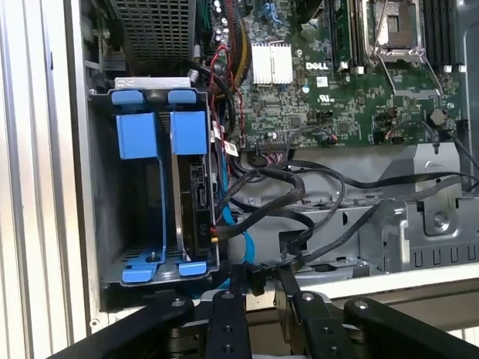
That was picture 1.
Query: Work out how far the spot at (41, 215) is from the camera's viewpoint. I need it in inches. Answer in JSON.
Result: {"value_in": 11.9}
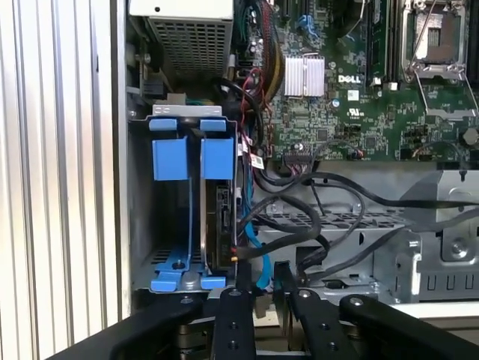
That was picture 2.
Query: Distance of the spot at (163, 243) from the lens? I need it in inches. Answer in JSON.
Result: {"value_in": 11.6}
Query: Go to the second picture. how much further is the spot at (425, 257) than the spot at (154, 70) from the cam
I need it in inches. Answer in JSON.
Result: {"value_in": 2.4}
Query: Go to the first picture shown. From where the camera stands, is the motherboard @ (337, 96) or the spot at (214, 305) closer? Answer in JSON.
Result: {"value": "spot at (214, 305)"}
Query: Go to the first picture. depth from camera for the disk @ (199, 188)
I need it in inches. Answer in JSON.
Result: {"value_in": 7.5}
